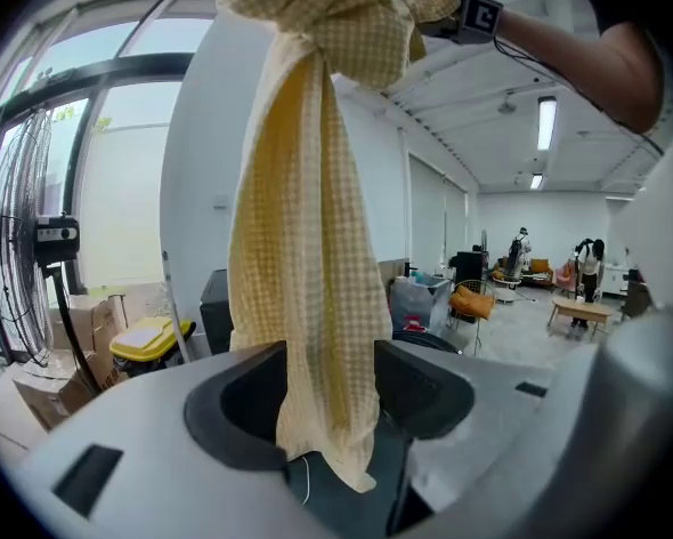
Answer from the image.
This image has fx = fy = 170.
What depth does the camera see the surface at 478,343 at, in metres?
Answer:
1.65
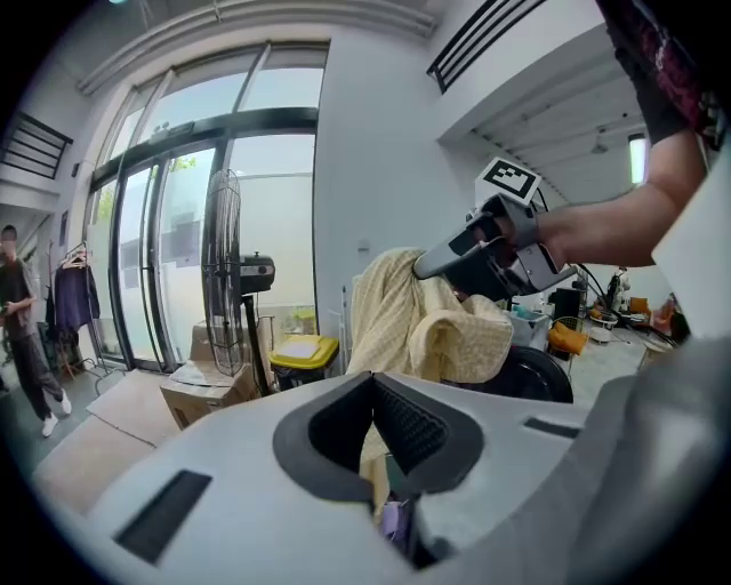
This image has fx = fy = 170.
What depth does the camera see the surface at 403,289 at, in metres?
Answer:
0.19
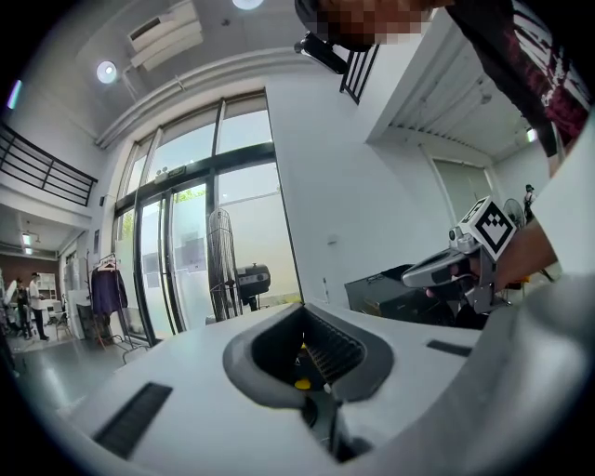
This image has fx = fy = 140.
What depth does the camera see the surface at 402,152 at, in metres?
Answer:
1.56
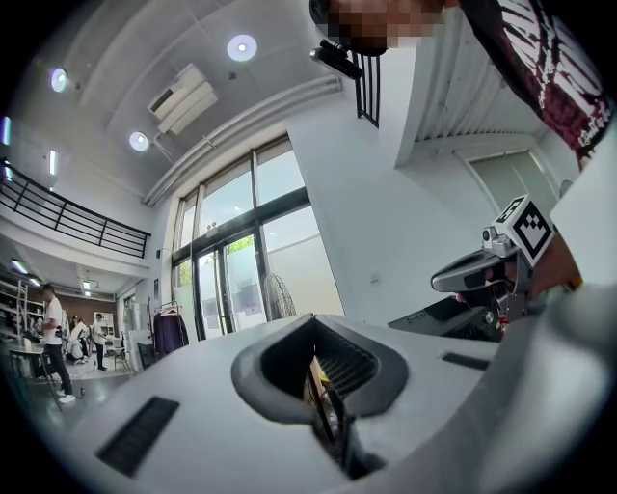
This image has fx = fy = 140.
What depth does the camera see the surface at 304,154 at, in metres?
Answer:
1.96
